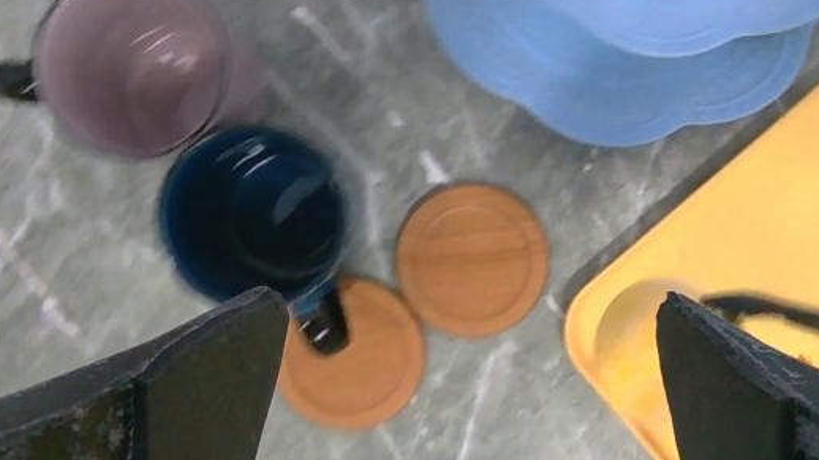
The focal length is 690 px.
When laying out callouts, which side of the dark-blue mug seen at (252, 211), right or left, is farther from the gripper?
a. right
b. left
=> b
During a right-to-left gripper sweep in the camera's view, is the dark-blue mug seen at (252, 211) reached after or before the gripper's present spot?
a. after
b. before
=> a
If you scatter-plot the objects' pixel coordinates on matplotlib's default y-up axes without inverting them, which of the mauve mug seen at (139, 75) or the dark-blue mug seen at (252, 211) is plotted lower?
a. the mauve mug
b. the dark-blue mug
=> a
